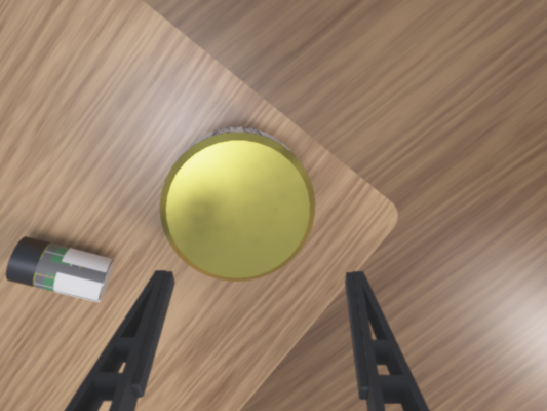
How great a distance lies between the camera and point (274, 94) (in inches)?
10.17

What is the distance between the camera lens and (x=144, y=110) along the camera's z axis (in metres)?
0.253

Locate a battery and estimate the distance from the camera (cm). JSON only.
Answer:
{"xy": [59, 269], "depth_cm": 24.7}

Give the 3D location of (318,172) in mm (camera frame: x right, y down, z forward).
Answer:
(28, -21, 274)

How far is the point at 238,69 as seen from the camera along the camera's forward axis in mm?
253

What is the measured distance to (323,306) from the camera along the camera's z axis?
29.9 cm

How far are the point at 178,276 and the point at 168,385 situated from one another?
0.080 meters

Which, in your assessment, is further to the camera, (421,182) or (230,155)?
(421,182)

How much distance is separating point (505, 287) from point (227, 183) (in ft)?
0.713

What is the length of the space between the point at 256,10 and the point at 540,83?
0.183m

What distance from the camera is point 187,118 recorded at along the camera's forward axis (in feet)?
0.841

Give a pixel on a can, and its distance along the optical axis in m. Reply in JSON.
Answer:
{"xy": [237, 204], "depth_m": 0.237}

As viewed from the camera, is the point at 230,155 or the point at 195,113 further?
the point at 195,113

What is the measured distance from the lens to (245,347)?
0.301 m

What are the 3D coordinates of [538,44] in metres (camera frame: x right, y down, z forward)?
(0.163, -0.099, 0.268)

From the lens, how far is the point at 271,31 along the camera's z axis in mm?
249

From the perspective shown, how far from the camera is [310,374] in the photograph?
0.313 m

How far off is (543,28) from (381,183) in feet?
0.444
